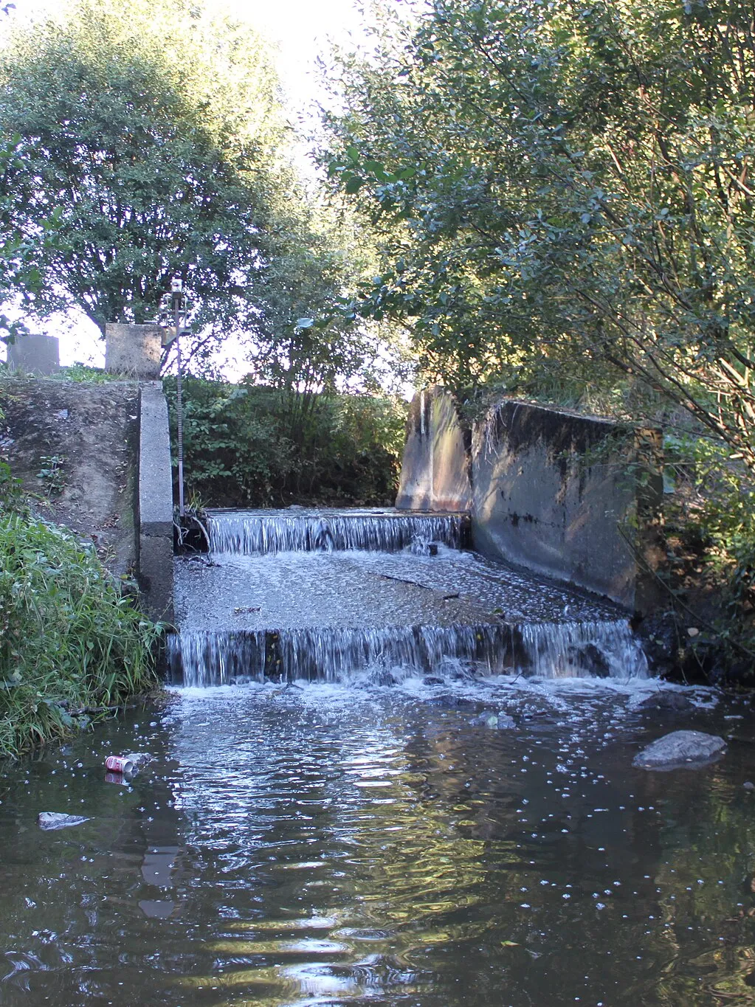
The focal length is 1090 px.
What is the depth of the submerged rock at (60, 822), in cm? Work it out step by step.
Opposite edges: (38, 820), (89, 820)
Real size ≈ 26.2 cm
Size in pixels = 89 − 38 = 51 px
Distance from the camera = focal length × real size ÷ size in pixels = 1090 × 26.2 ÷ 51 = 560.0 cm
